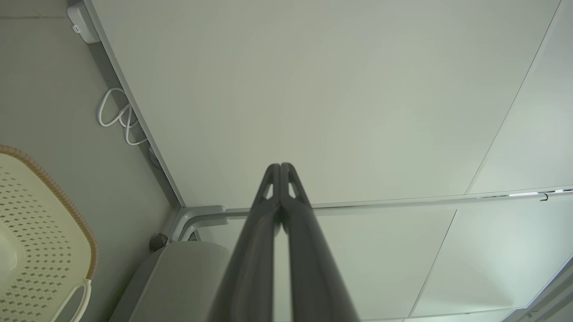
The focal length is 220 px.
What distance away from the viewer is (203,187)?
33.93 inches

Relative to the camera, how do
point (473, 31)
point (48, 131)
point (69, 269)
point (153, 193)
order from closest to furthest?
point (69, 269) < point (48, 131) < point (473, 31) < point (153, 193)

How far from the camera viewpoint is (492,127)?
0.716 metres

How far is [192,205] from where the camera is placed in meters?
0.919

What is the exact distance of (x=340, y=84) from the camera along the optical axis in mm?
638

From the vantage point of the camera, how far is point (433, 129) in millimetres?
721

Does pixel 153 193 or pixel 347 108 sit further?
pixel 153 193

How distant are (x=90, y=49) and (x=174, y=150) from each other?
1.219 ft

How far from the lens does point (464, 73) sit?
24.26 inches

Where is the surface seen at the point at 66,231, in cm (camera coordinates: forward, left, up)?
(37.9, 40.4, -14.3)

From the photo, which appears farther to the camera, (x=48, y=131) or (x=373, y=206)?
(x=373, y=206)

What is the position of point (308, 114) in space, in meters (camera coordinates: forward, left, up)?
(0.690, -0.071, 0.125)

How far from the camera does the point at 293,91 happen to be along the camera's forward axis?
0.647 m

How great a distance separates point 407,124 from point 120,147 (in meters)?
0.932

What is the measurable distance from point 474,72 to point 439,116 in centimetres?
15.2

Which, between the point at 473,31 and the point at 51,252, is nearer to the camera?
the point at 51,252

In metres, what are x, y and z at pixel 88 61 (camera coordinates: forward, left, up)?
(0.579, 0.550, 0.259)

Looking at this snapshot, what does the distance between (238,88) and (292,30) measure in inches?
8.48

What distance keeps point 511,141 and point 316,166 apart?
0.690 metres

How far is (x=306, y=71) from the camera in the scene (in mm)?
615

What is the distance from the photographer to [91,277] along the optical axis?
0.380 m

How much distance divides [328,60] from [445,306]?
1.795m

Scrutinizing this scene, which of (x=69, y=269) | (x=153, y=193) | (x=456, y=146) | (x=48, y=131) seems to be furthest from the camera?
(x=153, y=193)
